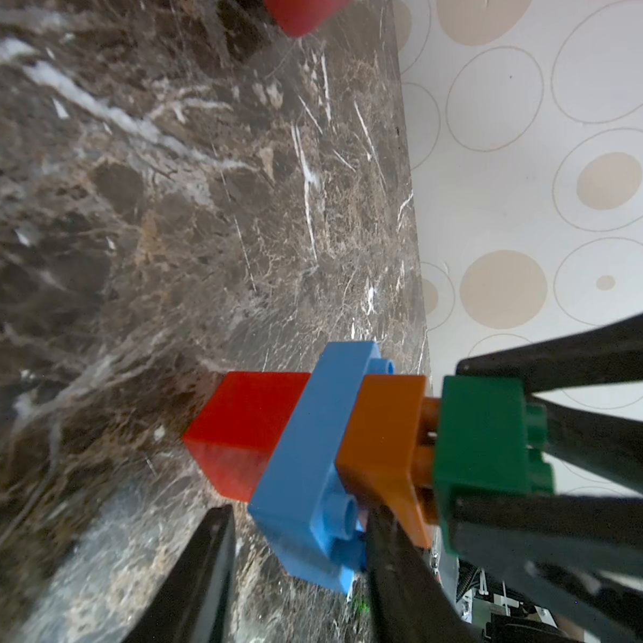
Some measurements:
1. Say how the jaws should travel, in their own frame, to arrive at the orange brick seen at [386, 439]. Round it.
right: 0.02 m; up: 0.02 m; forward: 0.01 m
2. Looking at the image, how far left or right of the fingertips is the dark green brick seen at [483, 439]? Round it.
right: 0.04 m
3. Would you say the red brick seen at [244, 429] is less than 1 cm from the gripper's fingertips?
nope
